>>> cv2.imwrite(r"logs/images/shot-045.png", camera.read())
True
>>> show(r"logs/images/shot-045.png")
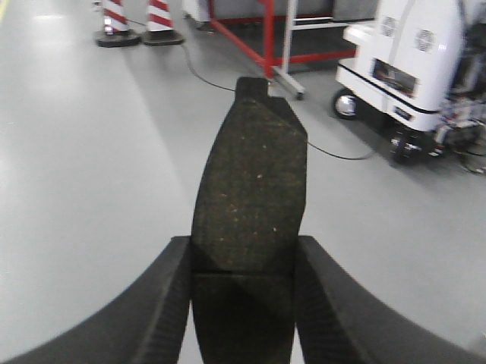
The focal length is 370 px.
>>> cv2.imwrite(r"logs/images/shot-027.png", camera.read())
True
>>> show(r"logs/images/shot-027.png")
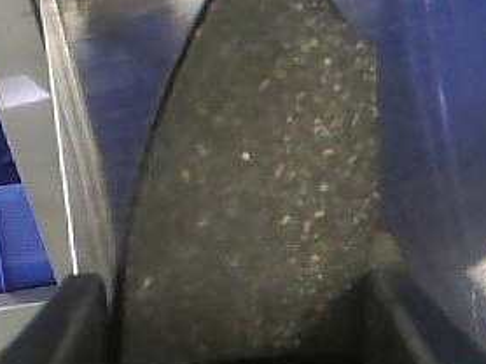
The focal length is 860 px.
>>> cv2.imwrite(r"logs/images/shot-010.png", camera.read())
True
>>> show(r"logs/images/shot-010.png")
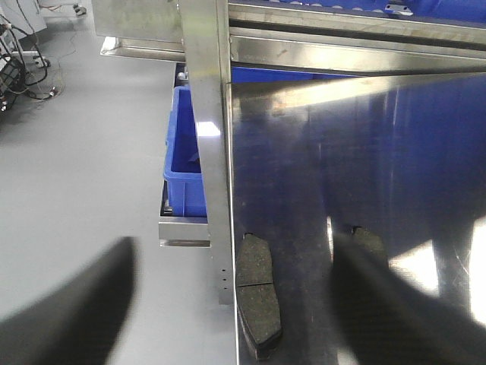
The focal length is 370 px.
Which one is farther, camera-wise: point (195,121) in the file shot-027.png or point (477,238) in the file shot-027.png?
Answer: Point (477,238) in the file shot-027.png, by depth.
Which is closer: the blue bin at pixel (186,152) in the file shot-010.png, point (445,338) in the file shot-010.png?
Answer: Point (445,338) in the file shot-010.png is in front.
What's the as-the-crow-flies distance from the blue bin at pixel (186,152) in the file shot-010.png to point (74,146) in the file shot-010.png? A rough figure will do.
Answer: 0.9 m or so.
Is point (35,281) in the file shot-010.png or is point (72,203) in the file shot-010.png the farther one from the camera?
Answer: Point (72,203) in the file shot-010.png is deeper.
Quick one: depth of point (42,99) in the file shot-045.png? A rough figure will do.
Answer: Its depth is about 2.3 m.
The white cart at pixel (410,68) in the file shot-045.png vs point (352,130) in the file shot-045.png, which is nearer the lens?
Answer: I'd say the white cart at pixel (410,68) in the file shot-045.png.
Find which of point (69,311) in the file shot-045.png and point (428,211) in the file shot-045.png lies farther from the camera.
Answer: Point (428,211) in the file shot-045.png is further.
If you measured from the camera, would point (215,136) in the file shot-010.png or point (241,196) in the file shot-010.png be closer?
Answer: Point (241,196) in the file shot-010.png, by the look of it.
